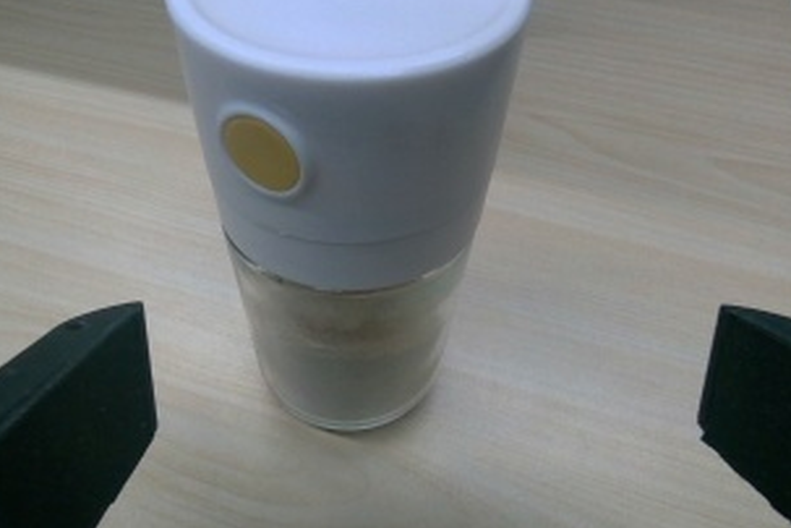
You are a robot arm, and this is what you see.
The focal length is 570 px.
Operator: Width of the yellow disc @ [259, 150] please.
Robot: I'd estimate 0.7 in.
